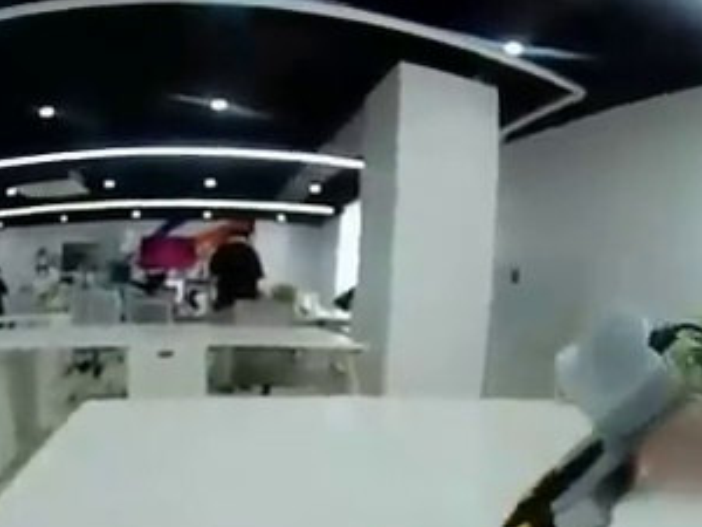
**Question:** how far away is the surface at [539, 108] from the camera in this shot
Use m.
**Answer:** 3.3

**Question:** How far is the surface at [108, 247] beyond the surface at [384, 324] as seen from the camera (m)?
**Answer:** 2.3

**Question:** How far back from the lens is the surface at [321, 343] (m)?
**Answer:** 2.7

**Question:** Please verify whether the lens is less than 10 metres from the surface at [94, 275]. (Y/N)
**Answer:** Y

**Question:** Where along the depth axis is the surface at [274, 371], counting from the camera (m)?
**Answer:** 3.4

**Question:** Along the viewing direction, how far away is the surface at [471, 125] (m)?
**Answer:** 3.0

